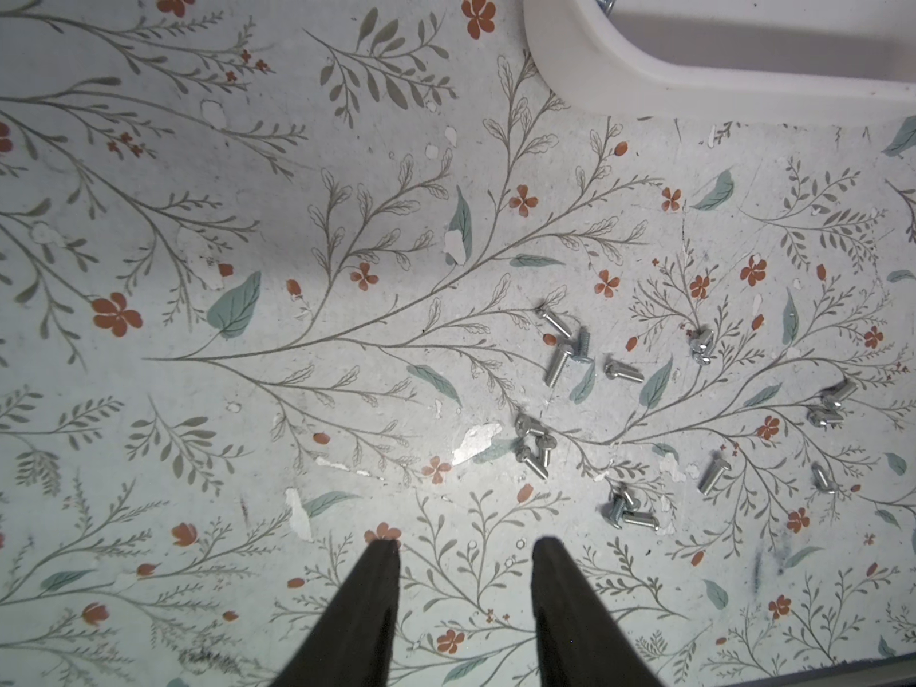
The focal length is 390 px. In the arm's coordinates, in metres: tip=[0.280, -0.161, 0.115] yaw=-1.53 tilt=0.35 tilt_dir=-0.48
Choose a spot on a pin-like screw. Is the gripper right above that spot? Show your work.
Pin-like screw: at (615, 368)
Going straight down, the gripper lands at: (437, 407)
Error right in the image: about 0.096 m
Error up in the image: about 0.017 m
Image right, in the arm's axes = (cos(yaw), sin(yaw)) = (cos(-1.53), sin(-1.53)) = (0.041, -0.999)
Image up, in the arm's axes = (-sin(yaw), cos(yaw)) = (0.999, 0.041)
Move = error right * image right + error up * image up = 0.096 * (0.041, -0.999) + 0.017 * (0.999, 0.041) = (0.021, -0.095) m
New position = tip + move = (0.280, -0.161) + (0.021, -0.095) = (0.301, -0.256) m
Length of the move = sqrt(0.021^2 + (-0.095)^2) = 0.097 m
Lined up (within 0.02 m)? 0.097 >= 0.02, so no
